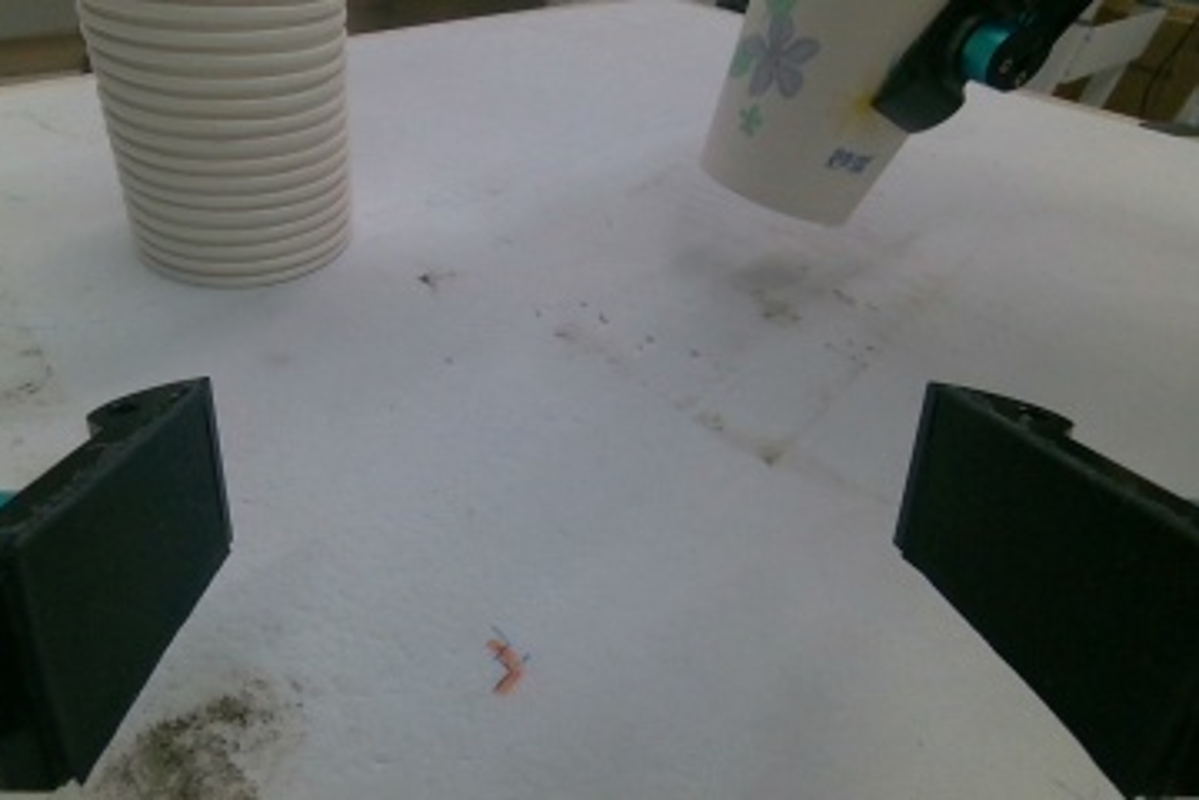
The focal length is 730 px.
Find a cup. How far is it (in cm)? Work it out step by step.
Position in the image: (804, 141)
Endpoints: (731, 68), (875, 110)
Apparent span = √((875 - 731)² + (110 - 68)²) = 150 px
Real span ≈ 4.5 cm
Depth = focal length · real span / apparent span = 730 · 4.5 / 150 = 21.9 cm
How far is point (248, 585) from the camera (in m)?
0.14
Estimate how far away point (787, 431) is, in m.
0.20
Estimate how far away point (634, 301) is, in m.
0.24
